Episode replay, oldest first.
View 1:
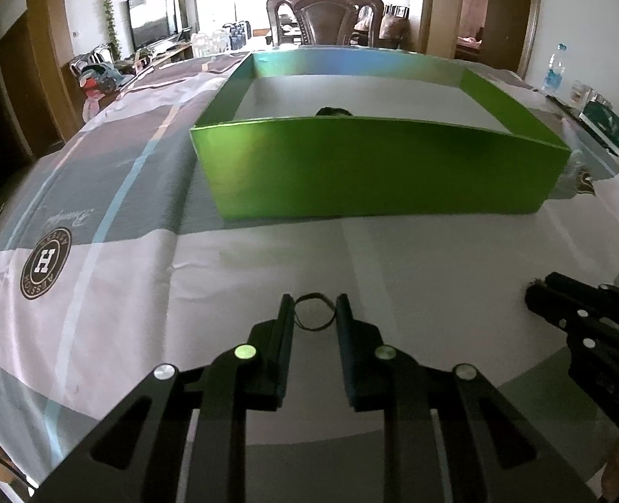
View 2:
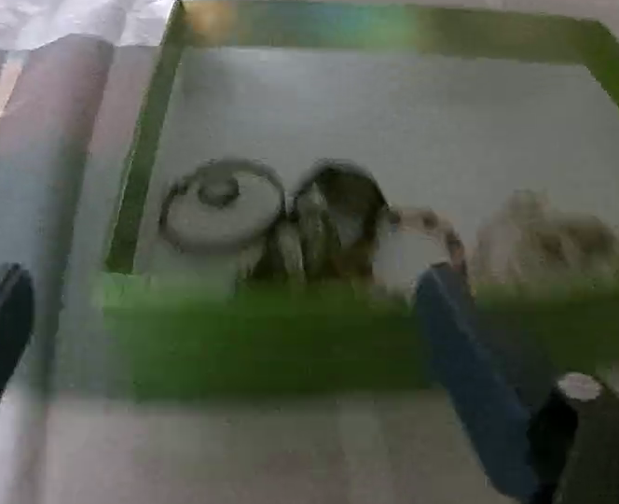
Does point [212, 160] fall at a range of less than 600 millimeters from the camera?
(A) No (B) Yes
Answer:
B
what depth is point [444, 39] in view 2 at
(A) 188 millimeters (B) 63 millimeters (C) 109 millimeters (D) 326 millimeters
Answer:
D
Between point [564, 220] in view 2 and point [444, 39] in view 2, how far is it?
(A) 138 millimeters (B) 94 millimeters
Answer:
A
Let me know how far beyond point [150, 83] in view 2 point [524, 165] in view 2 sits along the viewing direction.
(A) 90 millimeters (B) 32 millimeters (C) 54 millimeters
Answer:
A
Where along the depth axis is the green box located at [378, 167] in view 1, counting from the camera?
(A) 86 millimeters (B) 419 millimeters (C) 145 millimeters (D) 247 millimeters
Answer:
C
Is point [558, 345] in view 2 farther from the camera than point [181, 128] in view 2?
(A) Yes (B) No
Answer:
B
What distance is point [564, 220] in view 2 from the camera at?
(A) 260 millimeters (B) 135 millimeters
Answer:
A
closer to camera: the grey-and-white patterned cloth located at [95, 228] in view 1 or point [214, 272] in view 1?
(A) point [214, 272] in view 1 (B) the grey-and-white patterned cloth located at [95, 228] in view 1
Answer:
A
